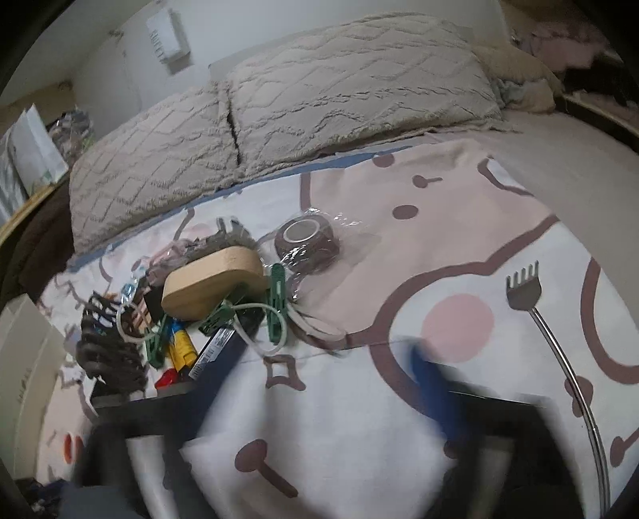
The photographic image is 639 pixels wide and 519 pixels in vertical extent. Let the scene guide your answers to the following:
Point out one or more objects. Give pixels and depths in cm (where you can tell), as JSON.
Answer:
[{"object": "wrapped brown tape roll", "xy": [306, 244], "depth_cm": 17.8}, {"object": "white cable", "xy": [284, 331]}, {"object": "metal back scratcher", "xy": [552, 342]}, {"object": "wooden block", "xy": [213, 281], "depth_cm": 15.9}]

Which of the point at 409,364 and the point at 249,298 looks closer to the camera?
the point at 409,364

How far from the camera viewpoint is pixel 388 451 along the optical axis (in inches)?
3.40

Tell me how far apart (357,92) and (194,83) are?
80.6 centimetres

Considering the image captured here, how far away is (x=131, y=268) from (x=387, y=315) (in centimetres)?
35.8

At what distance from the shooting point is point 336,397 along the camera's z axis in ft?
0.375

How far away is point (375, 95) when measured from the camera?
1.315 feet

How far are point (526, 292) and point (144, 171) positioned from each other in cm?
71.5

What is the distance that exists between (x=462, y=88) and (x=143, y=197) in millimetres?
792

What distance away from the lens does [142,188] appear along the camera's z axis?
46.5 cm

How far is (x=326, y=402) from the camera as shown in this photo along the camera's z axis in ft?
0.372

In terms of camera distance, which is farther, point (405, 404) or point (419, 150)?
point (419, 150)

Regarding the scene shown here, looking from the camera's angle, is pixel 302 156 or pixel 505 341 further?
pixel 302 156

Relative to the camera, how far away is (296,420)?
11.0 cm

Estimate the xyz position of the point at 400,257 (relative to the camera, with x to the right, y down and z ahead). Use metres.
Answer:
(0.058, -0.013, 0.174)

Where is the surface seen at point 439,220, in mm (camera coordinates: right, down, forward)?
(99, -45, 187)

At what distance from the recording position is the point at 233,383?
13.4 centimetres

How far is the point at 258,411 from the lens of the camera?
0.384ft
